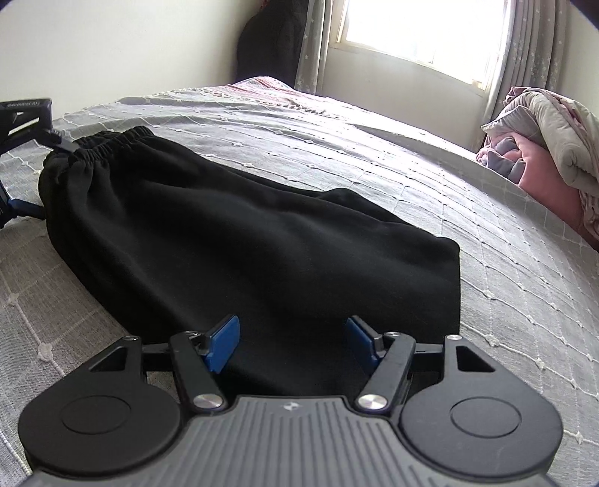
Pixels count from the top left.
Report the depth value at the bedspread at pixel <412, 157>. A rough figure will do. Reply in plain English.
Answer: In camera coordinates, the bedspread at pixel <412, 157> has a depth of 0.63 m.
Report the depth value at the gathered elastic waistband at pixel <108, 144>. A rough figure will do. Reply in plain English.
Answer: In camera coordinates, the gathered elastic waistband at pixel <108, 144> has a depth of 0.26 m.
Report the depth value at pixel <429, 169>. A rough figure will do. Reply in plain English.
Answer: In camera coordinates, pixel <429, 169> has a depth of 0.59 m.
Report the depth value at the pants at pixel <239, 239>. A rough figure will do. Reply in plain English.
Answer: In camera coordinates, the pants at pixel <239, 239> has a depth of 0.21 m.
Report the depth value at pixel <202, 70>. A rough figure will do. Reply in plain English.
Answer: In camera coordinates, pixel <202, 70> has a depth of 1.57 m.
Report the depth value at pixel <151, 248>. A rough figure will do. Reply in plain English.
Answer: In camera coordinates, pixel <151, 248> has a depth of 0.18 m.
